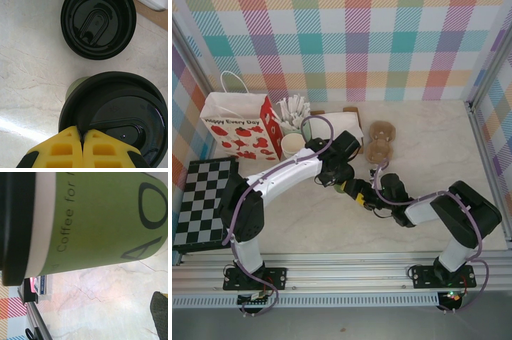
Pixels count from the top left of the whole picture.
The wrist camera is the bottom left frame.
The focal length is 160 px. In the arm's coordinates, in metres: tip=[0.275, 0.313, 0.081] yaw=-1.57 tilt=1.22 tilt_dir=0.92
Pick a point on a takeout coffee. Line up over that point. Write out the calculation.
Takeout coffee: at (108, 212)
Going straight down, the gripper lands at: (160, 292)
Error right in the picture ~ 0.030 m, ignoring height (the point only appears left of the landing spot because of the viewpoint)
Error up in the picture ~ 0.045 m
Picture right, in the arm's axes = (cos(yaw), sin(yaw)) = (cos(-1.57), sin(-1.57)) = (0.001, -1.000)
Picture up, in the arm's axes = (-sin(yaw), cos(yaw)) = (1.000, 0.001)
Move = error right * picture right + error up * picture up = 0.030 * (0.001, -1.000) + 0.045 * (1.000, 0.001) = (0.045, -0.030) m
Goal = tip + move = (0.275, 0.313) + (0.045, -0.030) = (0.320, 0.283) m
Length of the move = sqrt(0.045**2 + (-0.030)**2) = 0.054 m
Already lined up (within 0.02 m)? 0.054 >= 0.02, so no
